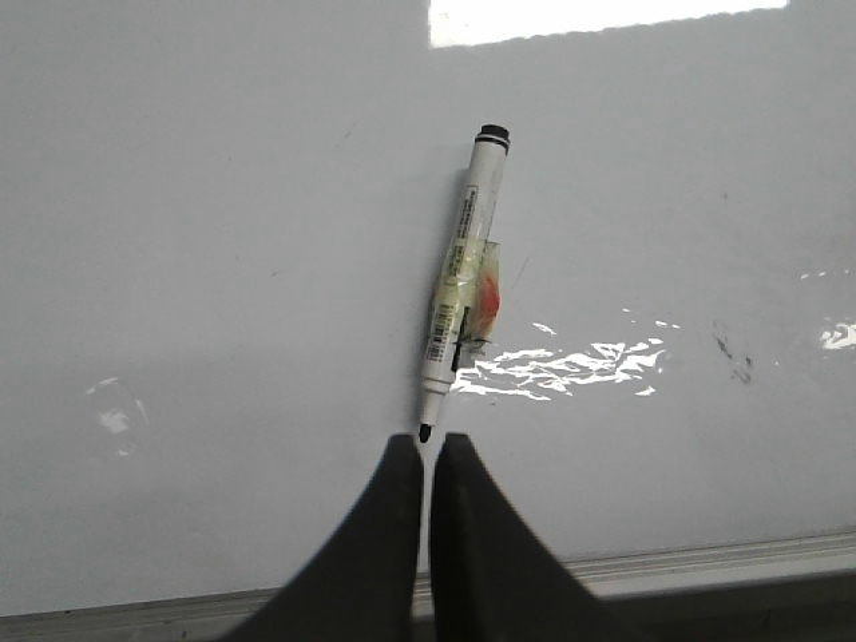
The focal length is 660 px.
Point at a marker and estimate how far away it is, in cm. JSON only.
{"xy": [456, 293], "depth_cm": 27.2}
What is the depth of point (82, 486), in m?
0.279
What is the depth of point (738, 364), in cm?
30.3
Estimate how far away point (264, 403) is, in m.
0.287
